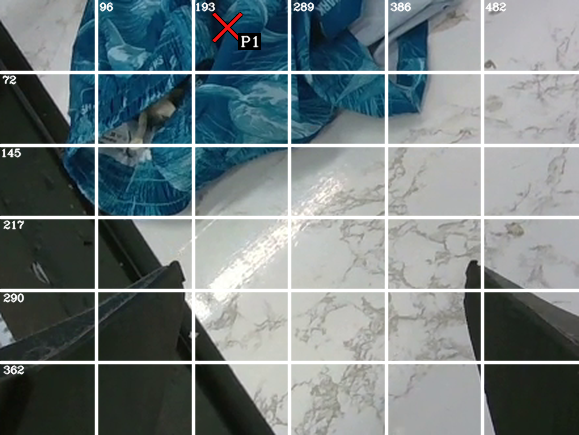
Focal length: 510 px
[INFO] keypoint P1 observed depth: 0.36 m
